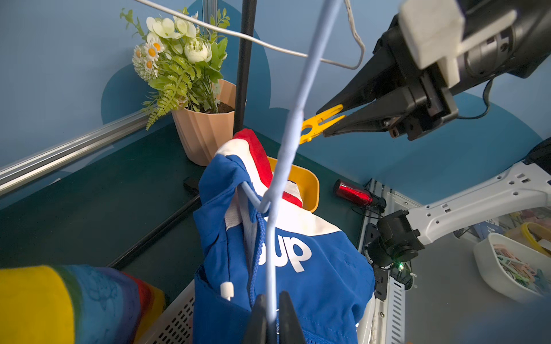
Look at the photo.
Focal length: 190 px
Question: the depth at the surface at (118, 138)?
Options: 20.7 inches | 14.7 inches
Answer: 20.7 inches

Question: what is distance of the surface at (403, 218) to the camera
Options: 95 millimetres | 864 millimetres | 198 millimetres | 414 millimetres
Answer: 414 millimetres

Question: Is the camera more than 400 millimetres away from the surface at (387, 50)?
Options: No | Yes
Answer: No

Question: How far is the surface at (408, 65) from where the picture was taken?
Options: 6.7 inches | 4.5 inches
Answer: 6.7 inches

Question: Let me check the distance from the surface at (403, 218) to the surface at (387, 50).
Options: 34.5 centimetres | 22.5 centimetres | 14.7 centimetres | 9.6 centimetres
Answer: 34.5 centimetres

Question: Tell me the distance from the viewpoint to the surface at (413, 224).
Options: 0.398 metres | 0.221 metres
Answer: 0.398 metres

